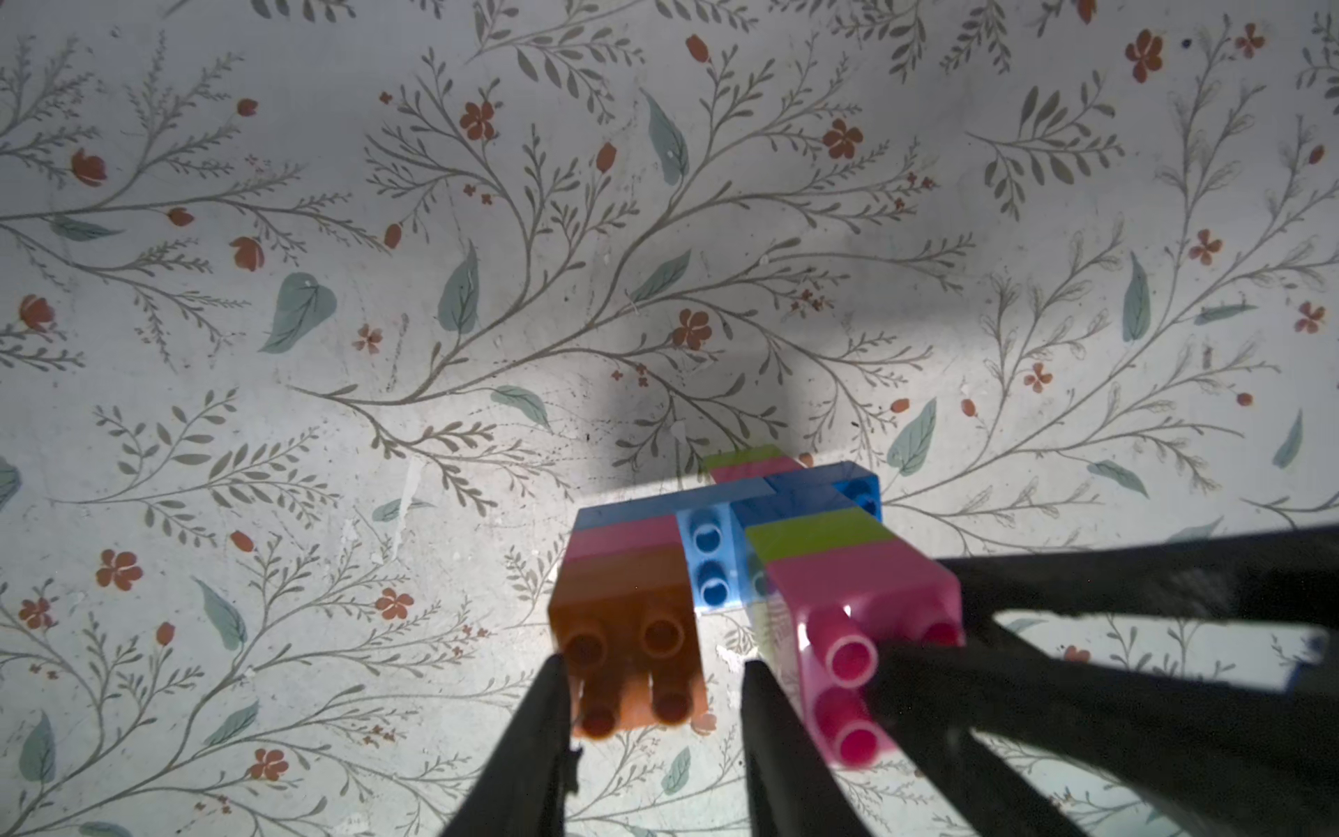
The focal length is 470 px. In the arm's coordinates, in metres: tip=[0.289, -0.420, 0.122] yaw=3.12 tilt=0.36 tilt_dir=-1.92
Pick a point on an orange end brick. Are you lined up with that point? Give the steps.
Orange end brick: pixel (630, 601)
Going straight down, the gripper lands at: (667, 670)
Error right in the image ≈ -0.007 m
Error up in the image ≈ 0.013 m
Image right, in the arm's axes = (cos(yaw), sin(yaw)) = (cos(3.12), sin(3.12)) = (-1.000, 0.022)
Image up, in the arm's axes = (-sin(yaw), cos(yaw)) = (-0.022, -1.000)
Move = error right × image right + error up × image up = -0.007 × (-1.000, 0.022) + 0.013 × (-0.022, -1.000) = (0.007, -0.013) m
Target = tip + move = (0.289, -0.420) + (0.007, -0.013) = (0.296, -0.433) m
Length of the move = √(0.007² + (-0.013)²) = 0.015 m
Lined up (within 0.02 m)? 0.015 < 0.02, so yes
